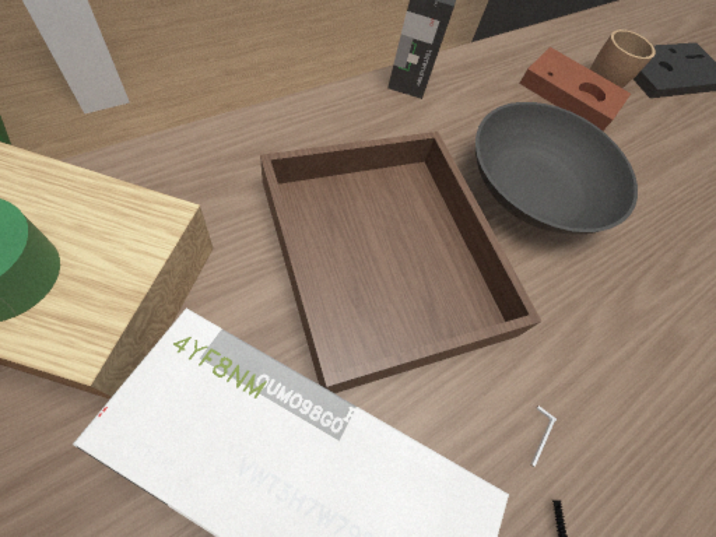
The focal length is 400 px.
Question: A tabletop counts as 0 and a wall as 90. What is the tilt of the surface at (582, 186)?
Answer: 33 deg

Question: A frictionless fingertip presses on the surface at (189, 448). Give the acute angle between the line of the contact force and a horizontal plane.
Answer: 90 deg

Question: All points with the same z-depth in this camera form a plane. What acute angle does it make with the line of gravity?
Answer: 60 deg

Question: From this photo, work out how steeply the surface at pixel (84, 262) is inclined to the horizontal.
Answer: 0 deg

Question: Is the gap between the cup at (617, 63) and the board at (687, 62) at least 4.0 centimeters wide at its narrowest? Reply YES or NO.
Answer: NO

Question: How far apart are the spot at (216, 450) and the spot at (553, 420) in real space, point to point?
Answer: 21.3 centimeters

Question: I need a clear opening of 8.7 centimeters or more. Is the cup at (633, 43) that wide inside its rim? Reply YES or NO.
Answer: NO

